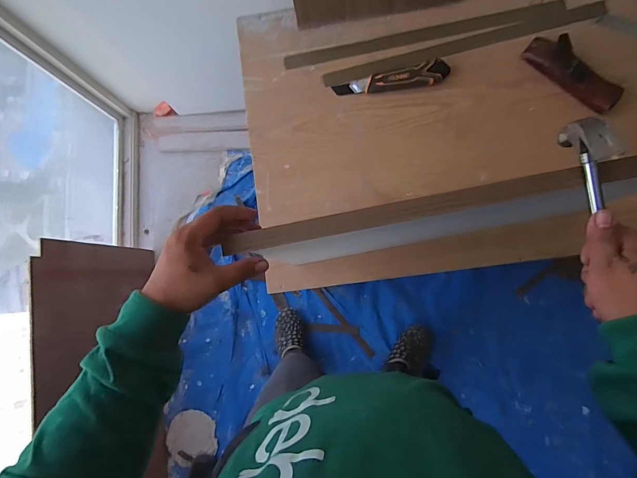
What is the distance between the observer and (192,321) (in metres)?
1.380

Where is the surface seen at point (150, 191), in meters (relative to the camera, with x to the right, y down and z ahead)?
(-0.654, -0.184, 1.444)

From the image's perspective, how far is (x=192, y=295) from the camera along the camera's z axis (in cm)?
36.8

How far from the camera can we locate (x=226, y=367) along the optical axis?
1.330m

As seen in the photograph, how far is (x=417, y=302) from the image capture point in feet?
4.225

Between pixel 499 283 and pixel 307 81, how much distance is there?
3.049 feet

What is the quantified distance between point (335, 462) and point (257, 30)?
0.828 metres

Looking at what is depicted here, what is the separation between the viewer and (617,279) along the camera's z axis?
322mm

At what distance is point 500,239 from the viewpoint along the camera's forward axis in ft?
2.327

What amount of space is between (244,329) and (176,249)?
1.035 m

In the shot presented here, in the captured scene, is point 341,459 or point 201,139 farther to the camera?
point 201,139

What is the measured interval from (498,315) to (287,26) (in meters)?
1.086

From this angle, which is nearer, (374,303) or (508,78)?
(508,78)

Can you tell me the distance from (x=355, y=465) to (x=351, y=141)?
615mm

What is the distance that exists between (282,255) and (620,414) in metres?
0.533

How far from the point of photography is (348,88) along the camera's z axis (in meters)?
0.761

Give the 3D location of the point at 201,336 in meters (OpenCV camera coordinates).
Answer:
(-0.444, 0.373, 1.388)

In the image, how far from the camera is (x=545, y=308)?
1.149m

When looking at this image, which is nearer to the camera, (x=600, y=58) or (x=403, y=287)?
(x=600, y=58)

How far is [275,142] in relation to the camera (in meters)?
0.764

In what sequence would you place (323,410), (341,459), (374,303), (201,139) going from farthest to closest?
(201,139) → (374,303) → (323,410) → (341,459)

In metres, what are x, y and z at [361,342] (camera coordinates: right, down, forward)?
(0.155, 0.374, 1.300)

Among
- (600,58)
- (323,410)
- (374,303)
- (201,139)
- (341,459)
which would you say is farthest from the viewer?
(201,139)
